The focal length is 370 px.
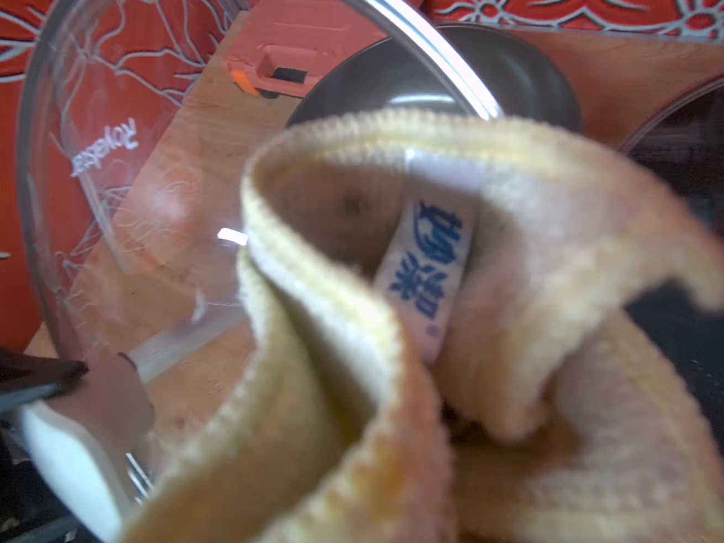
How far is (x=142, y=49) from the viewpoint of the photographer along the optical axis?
0.652 metres

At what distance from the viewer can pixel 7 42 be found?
52.7cm

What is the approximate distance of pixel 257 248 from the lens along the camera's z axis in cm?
7.8

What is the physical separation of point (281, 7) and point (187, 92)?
10.74 inches

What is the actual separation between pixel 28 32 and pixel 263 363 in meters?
0.729

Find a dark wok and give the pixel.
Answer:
[490,68]

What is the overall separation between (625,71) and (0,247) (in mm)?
881

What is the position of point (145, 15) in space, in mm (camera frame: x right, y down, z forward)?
(-362, -400, 641)

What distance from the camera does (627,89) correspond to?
388 mm

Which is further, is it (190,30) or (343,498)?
(190,30)

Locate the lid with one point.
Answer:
(134, 182)

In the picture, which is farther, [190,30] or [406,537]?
[190,30]

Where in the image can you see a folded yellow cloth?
(404,383)

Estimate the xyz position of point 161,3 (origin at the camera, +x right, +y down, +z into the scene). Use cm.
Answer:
(-34.2, -42.8, 65.3)

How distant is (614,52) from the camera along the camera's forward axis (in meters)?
0.409

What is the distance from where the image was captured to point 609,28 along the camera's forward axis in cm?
43.0

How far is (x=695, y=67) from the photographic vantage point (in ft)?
1.212

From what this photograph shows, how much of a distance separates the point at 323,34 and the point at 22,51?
1.394ft

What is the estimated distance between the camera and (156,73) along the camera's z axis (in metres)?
0.680
